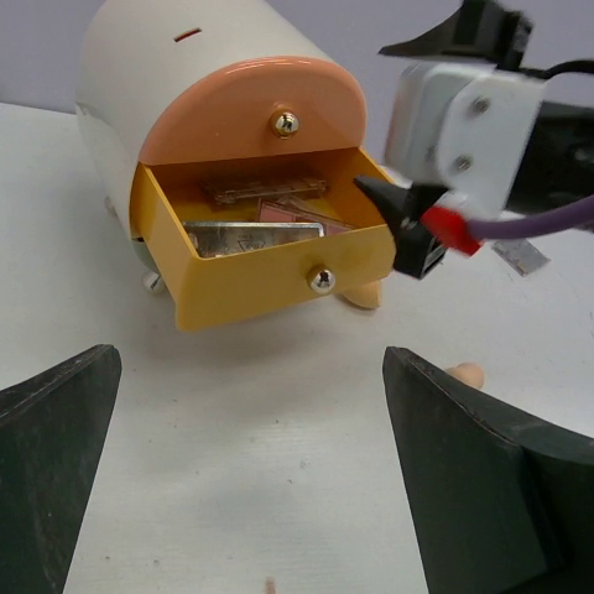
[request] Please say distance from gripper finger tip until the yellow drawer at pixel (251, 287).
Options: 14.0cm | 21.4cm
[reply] 21.4cm
